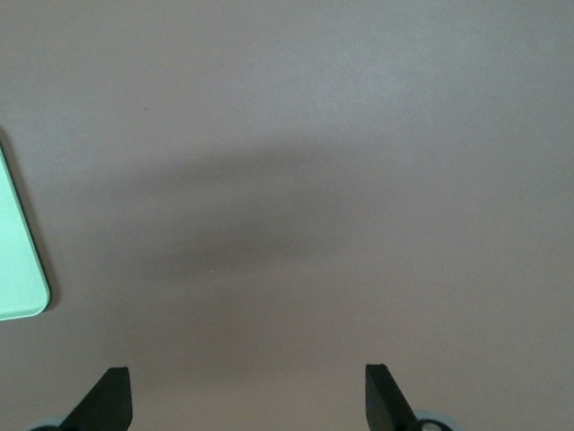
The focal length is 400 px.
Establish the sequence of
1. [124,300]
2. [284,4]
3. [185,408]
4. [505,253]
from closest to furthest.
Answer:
[284,4] < [505,253] < [124,300] < [185,408]

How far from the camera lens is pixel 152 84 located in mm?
465

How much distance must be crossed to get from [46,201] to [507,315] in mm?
614

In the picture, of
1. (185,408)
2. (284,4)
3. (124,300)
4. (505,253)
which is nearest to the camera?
(284,4)

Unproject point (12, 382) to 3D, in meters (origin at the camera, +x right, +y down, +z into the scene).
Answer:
(-0.414, 0.253, 0.579)

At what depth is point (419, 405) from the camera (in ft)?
1.819

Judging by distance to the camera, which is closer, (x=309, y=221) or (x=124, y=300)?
(x=309, y=221)

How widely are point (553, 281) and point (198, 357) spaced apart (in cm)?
47.5

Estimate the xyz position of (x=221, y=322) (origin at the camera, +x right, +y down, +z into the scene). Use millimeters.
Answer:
(-89, 146, 537)

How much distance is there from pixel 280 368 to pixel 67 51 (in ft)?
1.583

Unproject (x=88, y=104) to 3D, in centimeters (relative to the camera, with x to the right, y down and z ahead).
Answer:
(-23.9, -13.3, 47.4)

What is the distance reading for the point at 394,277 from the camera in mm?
510

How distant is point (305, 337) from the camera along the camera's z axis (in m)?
0.537

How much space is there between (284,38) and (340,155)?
14.5 cm

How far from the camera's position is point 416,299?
516mm

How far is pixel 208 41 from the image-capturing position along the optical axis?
0.452 metres

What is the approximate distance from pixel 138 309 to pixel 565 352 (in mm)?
571

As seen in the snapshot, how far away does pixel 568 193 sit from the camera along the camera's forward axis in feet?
1.561

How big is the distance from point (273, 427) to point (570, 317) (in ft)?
1.402

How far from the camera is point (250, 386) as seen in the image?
0.560 meters

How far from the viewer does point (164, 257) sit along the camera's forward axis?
518 millimetres

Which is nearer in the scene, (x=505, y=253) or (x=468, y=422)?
(x=505, y=253)
